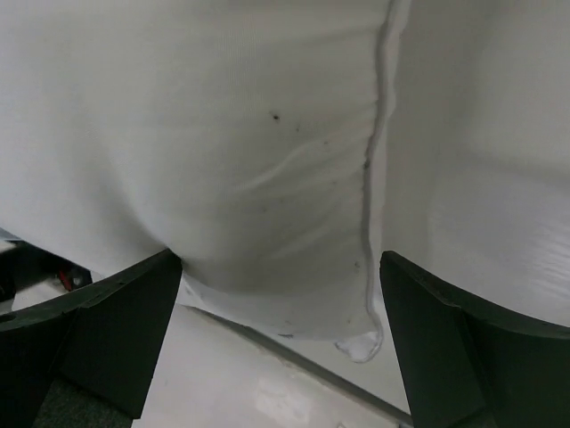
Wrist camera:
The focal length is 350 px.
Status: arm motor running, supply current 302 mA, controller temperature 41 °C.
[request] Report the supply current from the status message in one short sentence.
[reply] The supply current is 302 mA.
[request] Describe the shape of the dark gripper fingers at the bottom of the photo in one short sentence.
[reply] They are angular and taper to blunt tips.
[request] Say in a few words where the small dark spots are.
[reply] On the white fabric item
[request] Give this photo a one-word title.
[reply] Whiteness
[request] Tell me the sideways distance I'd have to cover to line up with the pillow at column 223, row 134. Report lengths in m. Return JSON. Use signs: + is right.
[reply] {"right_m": -0.018}
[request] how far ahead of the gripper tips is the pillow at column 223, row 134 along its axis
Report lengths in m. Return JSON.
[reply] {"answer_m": 0.016}
